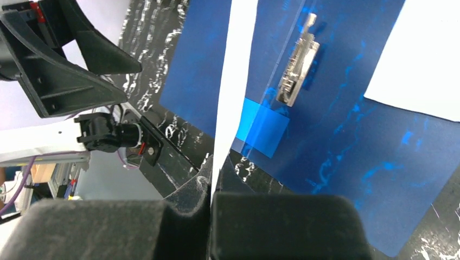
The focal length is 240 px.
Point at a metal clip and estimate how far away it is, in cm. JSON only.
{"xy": [307, 46], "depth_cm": 34.2}
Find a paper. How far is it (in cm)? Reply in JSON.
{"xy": [414, 84], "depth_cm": 26.6}
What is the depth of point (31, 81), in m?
0.221
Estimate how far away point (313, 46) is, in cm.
33.9
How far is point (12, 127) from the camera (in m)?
0.701
